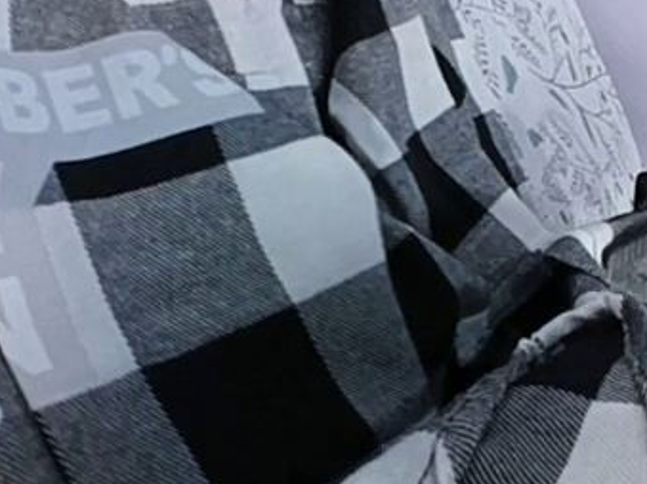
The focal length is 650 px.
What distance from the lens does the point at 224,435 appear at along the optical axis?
0.415 ft

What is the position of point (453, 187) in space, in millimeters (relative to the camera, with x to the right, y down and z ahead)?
(47, -20, 234)

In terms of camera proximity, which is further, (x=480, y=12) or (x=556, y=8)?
(x=556, y=8)

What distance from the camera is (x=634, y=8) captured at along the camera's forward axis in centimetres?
58.6

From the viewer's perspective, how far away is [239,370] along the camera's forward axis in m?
0.135

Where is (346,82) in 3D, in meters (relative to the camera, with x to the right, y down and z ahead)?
(0.007, -0.052, 0.207)

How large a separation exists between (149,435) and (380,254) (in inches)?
3.11

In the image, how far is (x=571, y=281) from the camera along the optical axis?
20.3cm

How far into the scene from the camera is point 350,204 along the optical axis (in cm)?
16.9

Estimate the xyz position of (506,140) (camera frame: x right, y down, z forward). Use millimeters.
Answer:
(91, -52, 313)

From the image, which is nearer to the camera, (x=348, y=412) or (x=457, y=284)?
(x=348, y=412)

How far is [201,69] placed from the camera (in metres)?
0.169

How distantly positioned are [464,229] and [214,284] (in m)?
0.114

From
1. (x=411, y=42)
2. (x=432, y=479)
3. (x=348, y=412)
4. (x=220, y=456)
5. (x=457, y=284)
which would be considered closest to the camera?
(x=432, y=479)

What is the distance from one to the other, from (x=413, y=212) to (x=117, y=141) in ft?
0.306

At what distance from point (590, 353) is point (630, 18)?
59.4 cm

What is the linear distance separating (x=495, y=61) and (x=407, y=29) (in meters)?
0.132

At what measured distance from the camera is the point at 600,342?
123 mm

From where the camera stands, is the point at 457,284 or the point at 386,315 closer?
the point at 386,315

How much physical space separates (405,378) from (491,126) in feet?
0.575

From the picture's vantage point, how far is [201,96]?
16.5 cm

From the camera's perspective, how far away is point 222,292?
0.141 m

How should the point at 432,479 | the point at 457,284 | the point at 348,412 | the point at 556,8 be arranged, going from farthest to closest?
the point at 556,8 > the point at 457,284 > the point at 348,412 > the point at 432,479
